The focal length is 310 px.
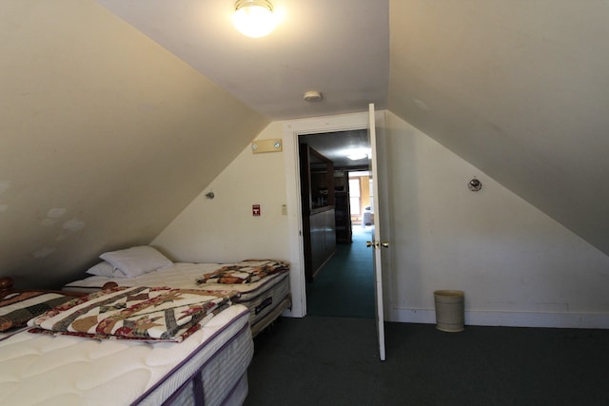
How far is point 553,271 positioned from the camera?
2.73 metres

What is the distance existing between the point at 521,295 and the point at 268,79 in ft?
9.54

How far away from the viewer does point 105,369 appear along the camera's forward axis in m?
1.18

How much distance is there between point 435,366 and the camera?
2.24 metres

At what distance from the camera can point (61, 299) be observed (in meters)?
2.05

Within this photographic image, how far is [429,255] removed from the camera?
2980 millimetres

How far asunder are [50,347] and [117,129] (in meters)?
1.25

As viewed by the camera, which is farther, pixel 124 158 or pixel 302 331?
pixel 302 331

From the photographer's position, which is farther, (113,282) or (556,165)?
(113,282)

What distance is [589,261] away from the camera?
2.66 meters

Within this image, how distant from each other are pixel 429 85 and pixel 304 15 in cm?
92

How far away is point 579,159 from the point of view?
5.01ft

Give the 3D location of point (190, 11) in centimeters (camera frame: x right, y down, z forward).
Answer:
(-52, -87, 139)

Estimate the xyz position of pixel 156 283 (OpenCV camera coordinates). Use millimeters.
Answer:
(-1320, 721, 2723)

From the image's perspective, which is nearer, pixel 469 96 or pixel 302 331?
pixel 469 96

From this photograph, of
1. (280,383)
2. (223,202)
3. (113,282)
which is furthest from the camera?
(223,202)

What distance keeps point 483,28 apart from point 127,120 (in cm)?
197

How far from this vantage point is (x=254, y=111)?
2916 millimetres

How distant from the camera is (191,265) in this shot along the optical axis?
3330mm

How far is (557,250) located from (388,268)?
1.46 metres

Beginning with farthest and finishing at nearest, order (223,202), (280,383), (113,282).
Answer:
(223,202) > (113,282) > (280,383)

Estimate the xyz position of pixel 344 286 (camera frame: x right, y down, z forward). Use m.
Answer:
(0.58, 1.19, 4.35)

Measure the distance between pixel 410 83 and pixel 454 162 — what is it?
1.12 m
